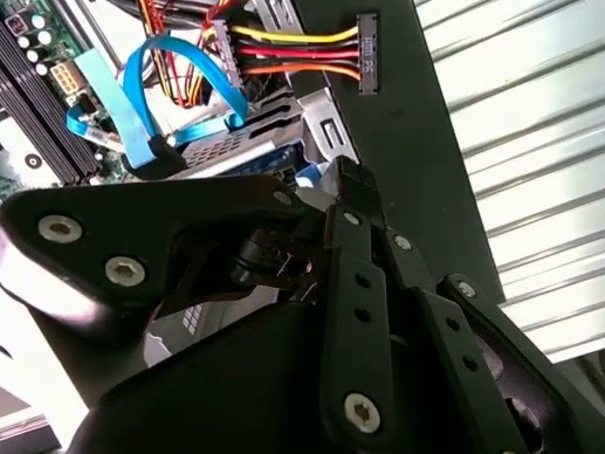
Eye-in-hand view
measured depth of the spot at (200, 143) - 26.4 cm
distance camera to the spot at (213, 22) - 15.1 cm
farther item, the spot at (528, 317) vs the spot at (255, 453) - the spot at (528, 317)
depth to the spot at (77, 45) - 30.7 cm
